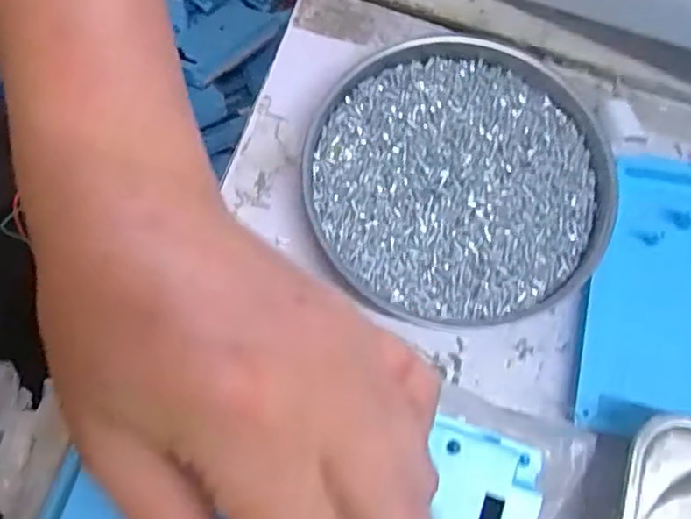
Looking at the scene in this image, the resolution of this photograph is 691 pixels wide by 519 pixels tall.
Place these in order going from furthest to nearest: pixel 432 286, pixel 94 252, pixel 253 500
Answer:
1. pixel 432 286
2. pixel 94 252
3. pixel 253 500

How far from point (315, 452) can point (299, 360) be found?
0.021 metres

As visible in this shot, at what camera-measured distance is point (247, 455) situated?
5.49 inches

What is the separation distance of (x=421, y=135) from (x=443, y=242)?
2.04 inches

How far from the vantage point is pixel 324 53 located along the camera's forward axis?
13.02 inches

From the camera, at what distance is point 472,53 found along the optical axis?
0.314 m

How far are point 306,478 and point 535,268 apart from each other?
181 mm

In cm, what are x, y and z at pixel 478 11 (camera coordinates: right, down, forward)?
(6.7, -12.5, 33.6)

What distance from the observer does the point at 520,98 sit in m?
0.316

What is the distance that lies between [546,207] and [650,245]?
2.09 inches

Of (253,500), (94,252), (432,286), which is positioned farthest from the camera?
(432,286)

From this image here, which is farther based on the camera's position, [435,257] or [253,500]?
[435,257]

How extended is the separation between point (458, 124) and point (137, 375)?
0.704ft

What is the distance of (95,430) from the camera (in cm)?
15.7

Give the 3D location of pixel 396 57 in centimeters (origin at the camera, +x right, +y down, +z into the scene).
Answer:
(2.4, -9.5, 31.1)

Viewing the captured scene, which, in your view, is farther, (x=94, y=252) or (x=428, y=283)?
(x=428, y=283)

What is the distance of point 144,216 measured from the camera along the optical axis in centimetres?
17.1

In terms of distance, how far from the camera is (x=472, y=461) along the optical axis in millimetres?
228

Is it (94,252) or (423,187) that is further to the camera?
(423,187)

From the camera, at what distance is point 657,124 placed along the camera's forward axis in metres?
0.331

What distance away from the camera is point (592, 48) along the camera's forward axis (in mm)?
332

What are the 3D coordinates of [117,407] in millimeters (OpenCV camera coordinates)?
(-52, 33, 149)
